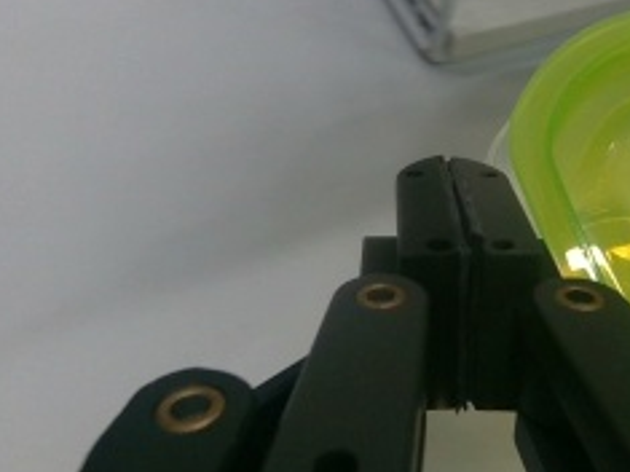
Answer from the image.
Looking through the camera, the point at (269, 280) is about 0.155 meters away.
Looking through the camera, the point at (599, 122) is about 0.162 meters away.
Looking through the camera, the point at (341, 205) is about 0.165 meters away.
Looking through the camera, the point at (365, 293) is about 0.081 meters away.
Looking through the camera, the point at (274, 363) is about 0.145 meters away.
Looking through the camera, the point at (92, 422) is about 0.140 meters away.
